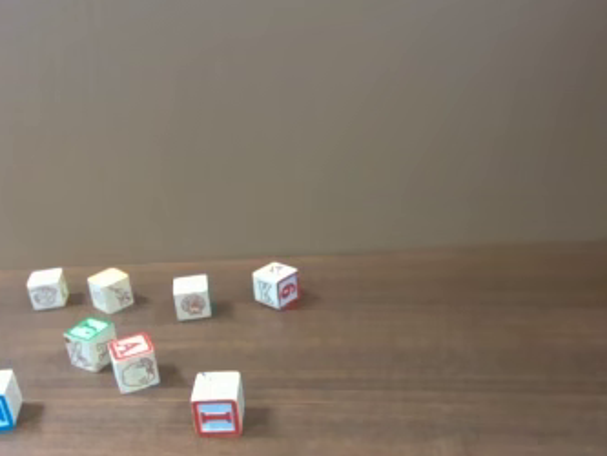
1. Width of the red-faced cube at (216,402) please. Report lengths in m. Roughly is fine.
Somewhere near 0.03 meters.
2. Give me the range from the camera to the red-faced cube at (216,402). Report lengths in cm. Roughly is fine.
I'd say 37 centimeters.
